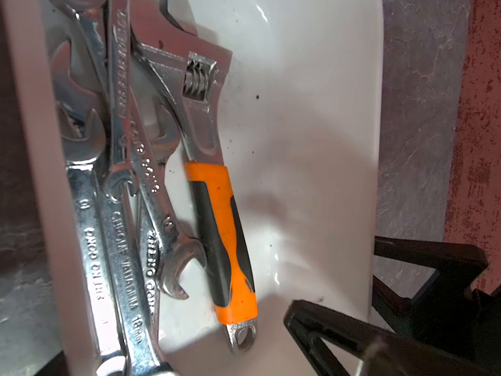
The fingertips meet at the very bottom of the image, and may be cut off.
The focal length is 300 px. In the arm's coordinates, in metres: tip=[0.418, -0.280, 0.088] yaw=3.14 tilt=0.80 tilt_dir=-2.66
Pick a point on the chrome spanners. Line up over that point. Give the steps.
Chrome spanners: at (120, 212)
Spot straight below the gripper: (140, 295)
Gap right in the image ≈ -0.007 m
Gap up in the image ≈ 0.037 m
Image right, in the arm's axes = (cos(yaw), sin(yaw)) = (cos(3.14), sin(3.14)) = (-1.000, 0.002)
Image up, in the arm's axes = (-sin(yaw), cos(yaw)) = (-0.002, -1.000)
Move = gap right × image right + gap up × image up = -0.007 × (-1.000, 0.002) + 0.037 × (-0.002, -1.000) = (0.007, -0.037) m
Target = tip + move = (0.418, -0.280) + (0.007, -0.037) = (0.425, -0.317) m
Length of the move = √(0.007² + (-0.037)²) = 0.038 m
Already lined up (within 0.02 m)? 0.038 ≥ 0.02, so no
